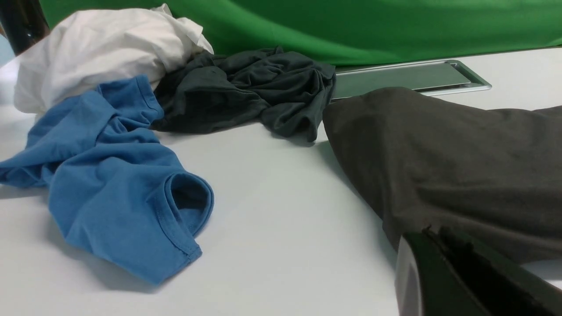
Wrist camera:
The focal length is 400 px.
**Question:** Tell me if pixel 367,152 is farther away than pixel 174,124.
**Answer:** No.

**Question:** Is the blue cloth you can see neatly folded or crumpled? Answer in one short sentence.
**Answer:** The blue cloth is crumpled and bunched up.

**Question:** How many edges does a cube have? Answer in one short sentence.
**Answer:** A cube has twelve edges.

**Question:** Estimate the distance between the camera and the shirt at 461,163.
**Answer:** Roughly 0.360 metres.

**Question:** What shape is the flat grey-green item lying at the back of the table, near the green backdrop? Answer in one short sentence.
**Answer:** It looks like a long, thin rectangle with a rounded corner.

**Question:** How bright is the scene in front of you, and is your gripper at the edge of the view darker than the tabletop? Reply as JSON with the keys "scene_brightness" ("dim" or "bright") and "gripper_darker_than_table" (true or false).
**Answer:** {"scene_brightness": "bright", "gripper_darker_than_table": true}

